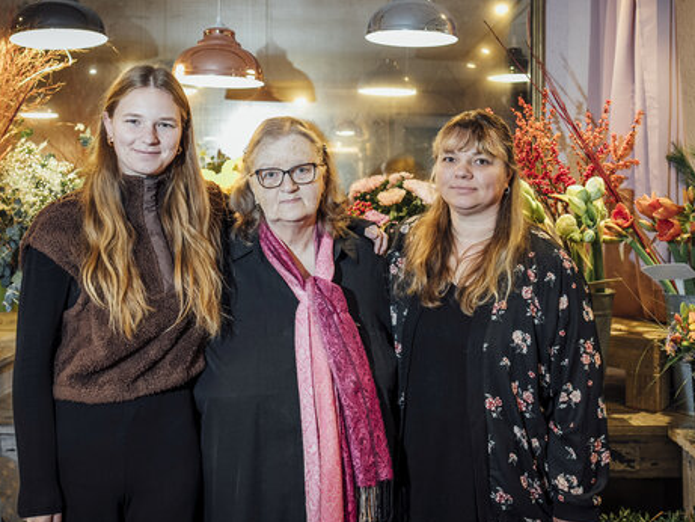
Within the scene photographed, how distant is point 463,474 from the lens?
153 centimetres

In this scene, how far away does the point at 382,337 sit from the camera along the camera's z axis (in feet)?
5.46

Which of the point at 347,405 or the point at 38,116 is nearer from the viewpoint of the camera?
the point at 347,405

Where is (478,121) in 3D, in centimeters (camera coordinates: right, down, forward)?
(28, -29, 159)

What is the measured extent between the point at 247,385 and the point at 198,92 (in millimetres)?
2763

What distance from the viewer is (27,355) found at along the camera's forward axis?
56.5 inches

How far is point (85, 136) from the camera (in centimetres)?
245

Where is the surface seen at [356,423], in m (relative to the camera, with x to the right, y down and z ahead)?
(0.02, 0.33, 1.57)

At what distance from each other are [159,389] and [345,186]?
2.62m

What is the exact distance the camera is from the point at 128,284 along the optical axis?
1.47 meters

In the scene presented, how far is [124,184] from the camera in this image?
1.55 m

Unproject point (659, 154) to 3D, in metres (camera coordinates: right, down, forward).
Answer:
(1.24, -0.42, 2.94)

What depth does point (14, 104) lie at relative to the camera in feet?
7.45

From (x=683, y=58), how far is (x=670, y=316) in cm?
207

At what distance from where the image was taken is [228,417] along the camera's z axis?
1518mm

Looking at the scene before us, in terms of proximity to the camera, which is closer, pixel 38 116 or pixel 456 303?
pixel 456 303

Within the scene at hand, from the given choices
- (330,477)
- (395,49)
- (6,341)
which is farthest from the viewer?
(395,49)

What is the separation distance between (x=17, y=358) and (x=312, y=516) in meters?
0.63

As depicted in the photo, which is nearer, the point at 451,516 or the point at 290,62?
the point at 451,516

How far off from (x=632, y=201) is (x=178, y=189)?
2.20 metres

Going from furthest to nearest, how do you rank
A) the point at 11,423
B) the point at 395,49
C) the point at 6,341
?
the point at 395,49 > the point at 6,341 > the point at 11,423

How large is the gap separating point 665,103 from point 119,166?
2.25 metres

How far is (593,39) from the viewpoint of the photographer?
11.7 ft
